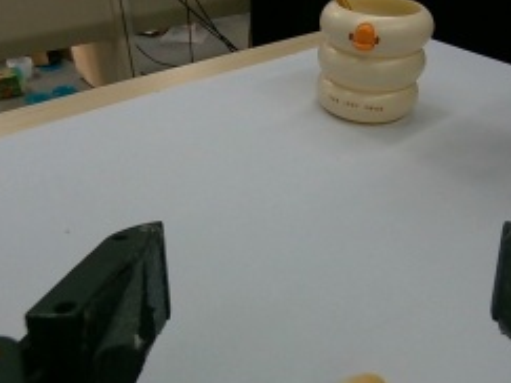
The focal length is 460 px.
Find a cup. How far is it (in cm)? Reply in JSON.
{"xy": [377, 32], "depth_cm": 38.5}
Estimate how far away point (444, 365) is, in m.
0.241
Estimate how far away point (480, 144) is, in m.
0.423
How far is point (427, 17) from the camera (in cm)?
40.5
